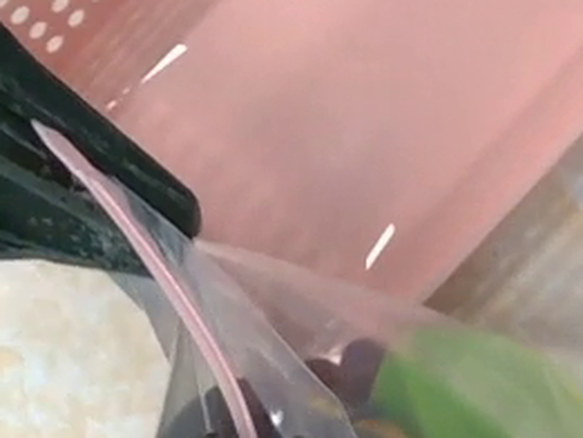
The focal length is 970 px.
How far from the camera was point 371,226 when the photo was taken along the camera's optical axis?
1.355ft

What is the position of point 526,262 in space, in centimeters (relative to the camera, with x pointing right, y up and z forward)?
(9.7, -1.9, 40.0)

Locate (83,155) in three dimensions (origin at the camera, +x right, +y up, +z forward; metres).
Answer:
(-0.035, 0.010, 0.163)

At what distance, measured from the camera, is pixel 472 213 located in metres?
0.405

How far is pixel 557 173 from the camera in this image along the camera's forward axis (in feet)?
1.325

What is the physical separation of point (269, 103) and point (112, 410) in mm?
152

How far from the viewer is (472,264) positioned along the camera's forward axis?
0.404 m

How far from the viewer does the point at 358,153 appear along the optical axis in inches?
16.53

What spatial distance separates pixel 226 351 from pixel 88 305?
0.969 ft

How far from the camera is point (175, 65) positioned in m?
0.440

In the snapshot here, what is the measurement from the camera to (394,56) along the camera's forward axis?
16.71 inches

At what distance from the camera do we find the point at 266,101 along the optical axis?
43.2cm

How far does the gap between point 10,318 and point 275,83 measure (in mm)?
161

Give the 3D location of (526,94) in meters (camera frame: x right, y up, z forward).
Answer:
(0.098, 0.051, 0.411)

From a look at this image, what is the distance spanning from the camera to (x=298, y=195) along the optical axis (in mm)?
422
